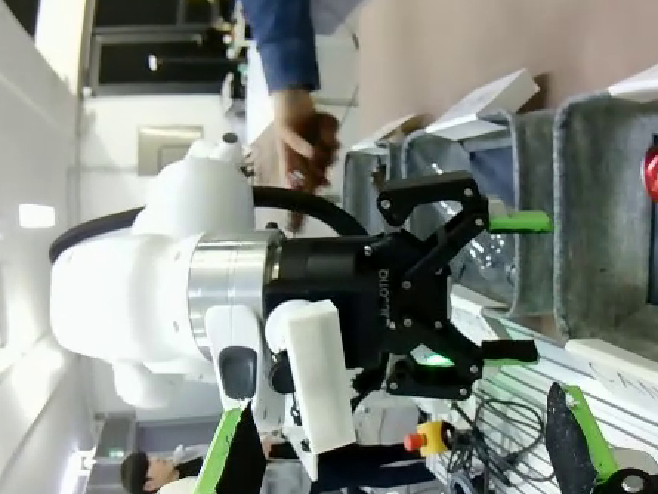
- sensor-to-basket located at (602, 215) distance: 0.46 m
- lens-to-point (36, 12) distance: 4.07 m
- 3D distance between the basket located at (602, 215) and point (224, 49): 5.28 m
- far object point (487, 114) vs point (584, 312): point (487, 114)
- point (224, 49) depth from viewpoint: 5.18 m
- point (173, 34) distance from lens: 5.01 m
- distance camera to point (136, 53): 5.06 m
